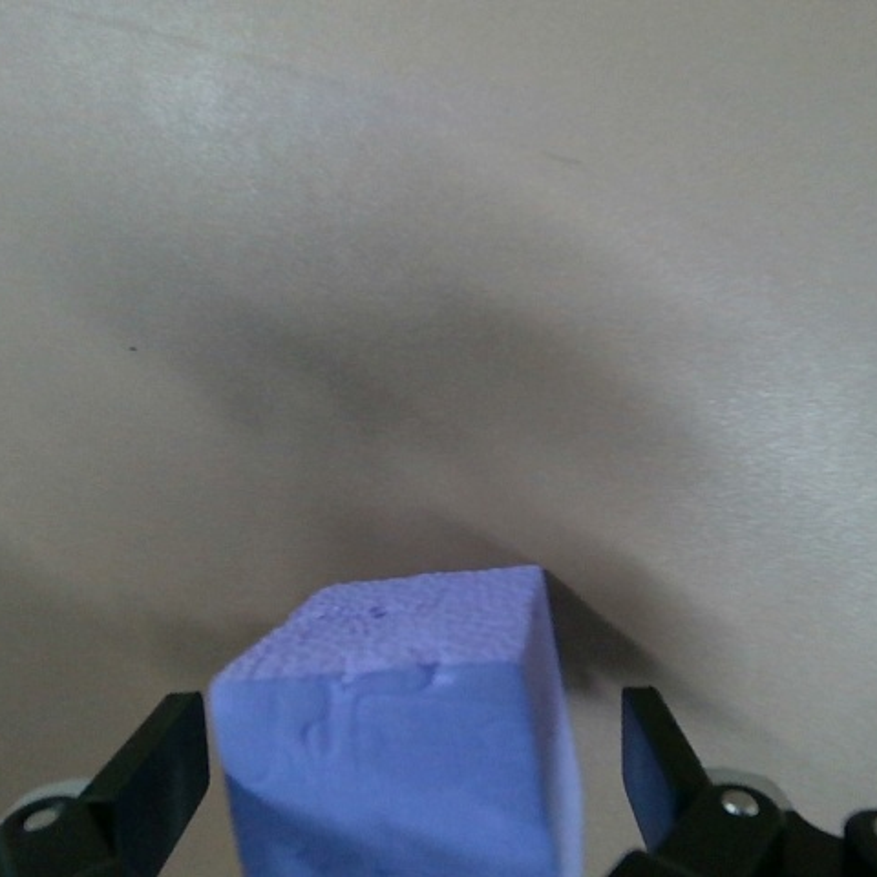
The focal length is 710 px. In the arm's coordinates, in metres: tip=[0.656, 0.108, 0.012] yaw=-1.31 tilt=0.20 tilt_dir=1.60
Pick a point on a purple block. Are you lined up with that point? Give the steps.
Purple block: at (395, 751)
Spot straight below the gripper: (416, 698)
Offset right in the image ≈ 0.008 m (measured parallel to the ground, though from here the point appears left of the landing spot)
Offset up in the image ≈ 0.011 m (measured parallel to the ground, though from here the point appears below the landing spot)
Image right, in the arm's axes = (cos(yaw), sin(yaw)) = (cos(-1.31), sin(-1.31)) = (0.258, -0.966)
Image up, in the arm's axes = (-sin(yaw), cos(yaw)) = (0.966, 0.258)
Move = offset right * image right + offset up * image up = 0.008 * (0.258, -0.966) + 0.011 * (0.966, 0.258) = (0.013, -0.005) m
New position = tip + move = (0.656, 0.108) + (0.013, -0.005) = (0.669, 0.103) m
Distance to move = sqrt(0.013^2 + (-0.005)^2) = 0.014 m
Lined up (within 0.02 m)? 0.014 < 0.02, so yes
